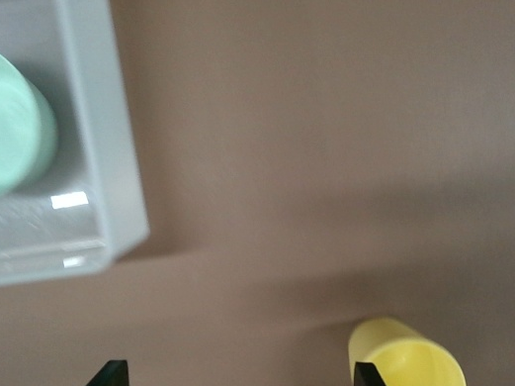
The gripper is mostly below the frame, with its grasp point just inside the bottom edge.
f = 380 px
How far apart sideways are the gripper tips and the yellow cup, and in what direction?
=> Right by 5.7 inches.
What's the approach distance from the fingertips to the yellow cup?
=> 6.0 inches.
